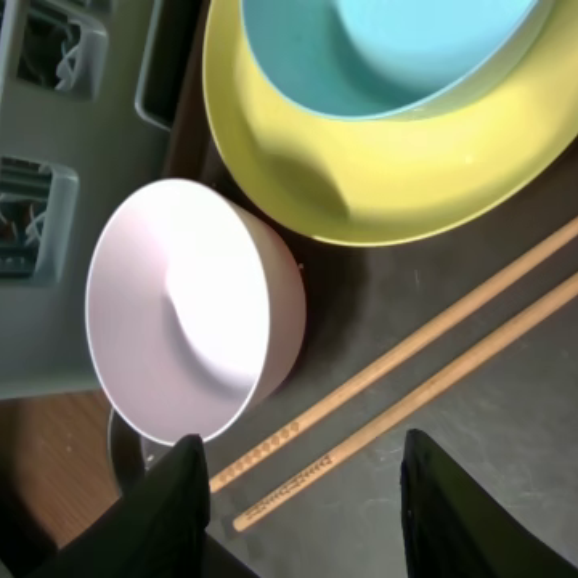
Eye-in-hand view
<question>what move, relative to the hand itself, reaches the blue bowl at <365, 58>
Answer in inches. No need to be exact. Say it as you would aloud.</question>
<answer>Right one inch, up three inches, forward seven inches</answer>
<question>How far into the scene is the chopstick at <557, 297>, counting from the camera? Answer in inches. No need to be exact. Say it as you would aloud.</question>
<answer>Seven inches</answer>
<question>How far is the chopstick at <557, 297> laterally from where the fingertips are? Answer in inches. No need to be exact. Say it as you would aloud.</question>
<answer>Right four inches</answer>
